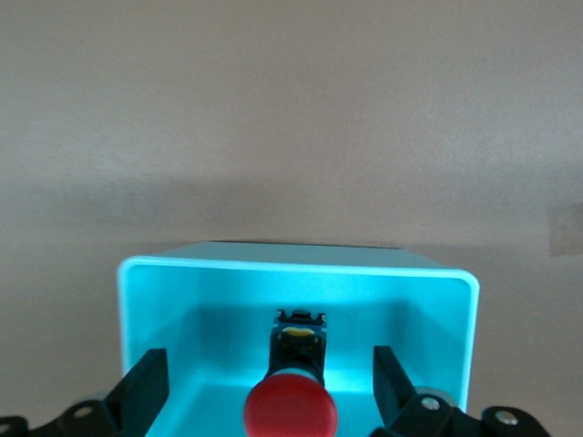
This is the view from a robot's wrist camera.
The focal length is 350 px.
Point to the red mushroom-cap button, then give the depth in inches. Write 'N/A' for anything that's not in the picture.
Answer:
(290,411), 5.3 inches
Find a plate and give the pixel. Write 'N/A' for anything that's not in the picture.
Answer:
N/A
